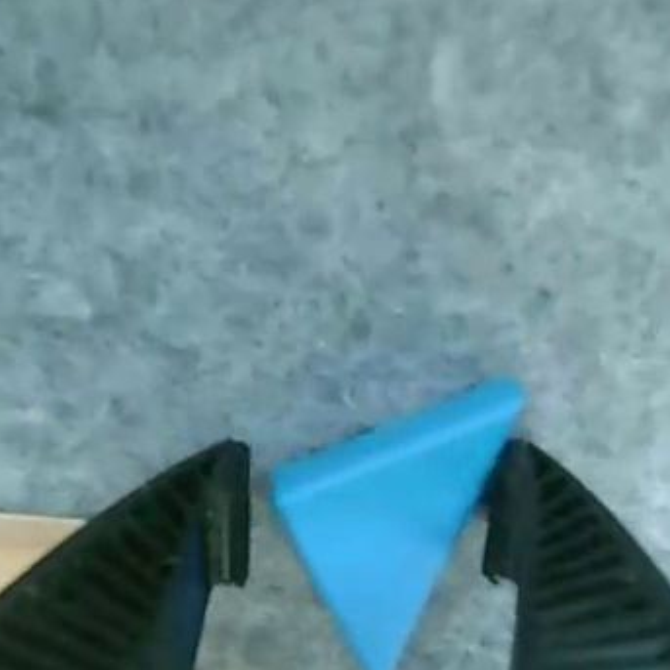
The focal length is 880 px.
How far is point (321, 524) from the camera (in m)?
0.11
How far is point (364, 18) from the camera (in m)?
0.10
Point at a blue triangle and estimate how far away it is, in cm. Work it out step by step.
Position in the image: (374, 508)
Edge pixels: (294, 463), (454, 541)
Span in the image = √((454 - 294)² + (541 - 463)²) = 178 px
True span ≈ 2.3 cm
Depth = focal length × true span / span in the image = 880 × 2.3 / 178 = 11.4 cm
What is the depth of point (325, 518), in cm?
11.1
